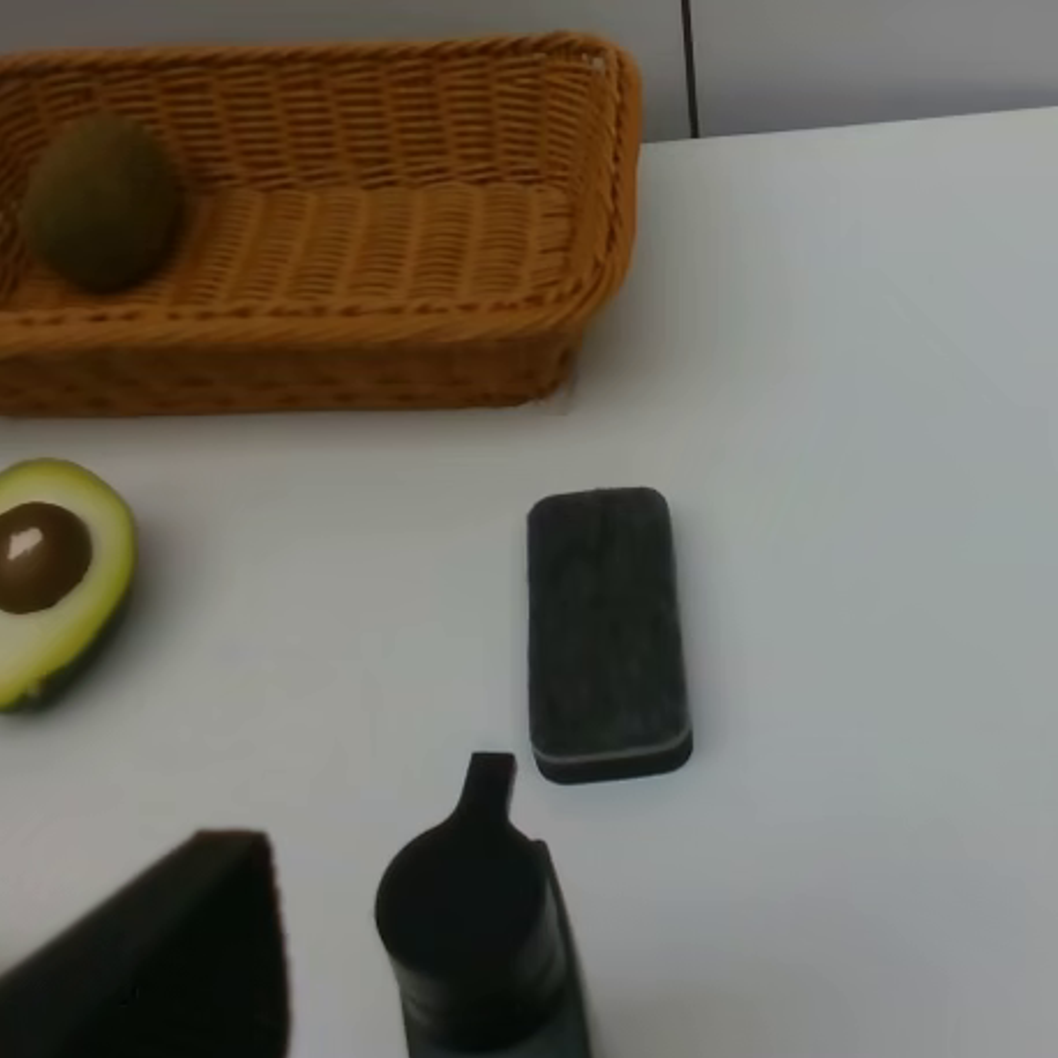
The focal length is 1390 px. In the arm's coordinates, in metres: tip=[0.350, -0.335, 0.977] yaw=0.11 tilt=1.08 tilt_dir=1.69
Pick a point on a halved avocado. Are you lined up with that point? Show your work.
Halved avocado: at (61, 525)
Going straight down, the gripper lands: below the picture
Gap right in the picture ≈ -0.220 m
Gap up in the picture ≈ 0.236 m
Picture right, in the arm's axes = (cos(yaw), sin(yaw)) = (cos(0.11), sin(0.11)) = (0.994, 0.110)
Picture up, in the arm's axes = (-sin(yaw), cos(yaw)) = (-0.110, 0.994)
Move = gap right · picture right + gap up · picture up = -0.220 · (0.994, 0.110) + 0.236 · (-0.110, 0.994) = (-0.245, 0.210) m
Target = tip + move = (0.350, -0.335) + (-0.245, 0.210) = (0.105, -0.125) m
Length of the move = √((-0.245)² + 0.210²) = 0.323 m
Lined up (within 0.02 m)? 0.323 ≥ 0.02, so no
